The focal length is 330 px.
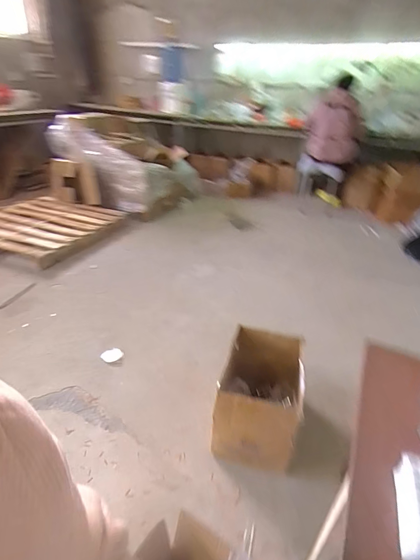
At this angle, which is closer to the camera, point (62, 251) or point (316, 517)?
point (316, 517)

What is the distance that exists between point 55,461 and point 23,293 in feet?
7.162

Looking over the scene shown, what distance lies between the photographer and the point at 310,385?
1487 millimetres

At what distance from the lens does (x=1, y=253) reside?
2.332 m

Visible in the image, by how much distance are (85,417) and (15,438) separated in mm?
1245

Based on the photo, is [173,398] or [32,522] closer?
[32,522]

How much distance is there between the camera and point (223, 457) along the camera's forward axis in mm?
1140

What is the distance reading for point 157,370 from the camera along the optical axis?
60.17 inches

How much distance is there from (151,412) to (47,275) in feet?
4.475

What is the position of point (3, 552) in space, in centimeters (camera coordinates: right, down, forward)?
(-10.9, 14.4, 17.5)

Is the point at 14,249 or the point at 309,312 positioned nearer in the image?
the point at 309,312

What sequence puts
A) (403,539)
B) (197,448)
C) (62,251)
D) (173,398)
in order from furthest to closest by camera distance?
(62,251), (173,398), (197,448), (403,539)

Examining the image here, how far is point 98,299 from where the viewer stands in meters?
1.975

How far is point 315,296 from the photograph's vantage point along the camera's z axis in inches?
79.40

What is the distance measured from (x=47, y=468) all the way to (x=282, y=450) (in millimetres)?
1028

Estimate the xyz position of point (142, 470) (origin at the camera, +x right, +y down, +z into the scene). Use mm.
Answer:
(-231, 654, 1135)

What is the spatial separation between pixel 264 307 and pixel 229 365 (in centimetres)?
62.9

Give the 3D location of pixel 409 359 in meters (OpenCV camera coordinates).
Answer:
(0.355, 0.141, 0.589)

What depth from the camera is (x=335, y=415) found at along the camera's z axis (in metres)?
1.392

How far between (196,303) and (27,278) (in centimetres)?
115.6

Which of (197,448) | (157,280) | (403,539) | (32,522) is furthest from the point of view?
(157,280)

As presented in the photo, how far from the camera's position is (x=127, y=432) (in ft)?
4.093

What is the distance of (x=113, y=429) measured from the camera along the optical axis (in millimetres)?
1258
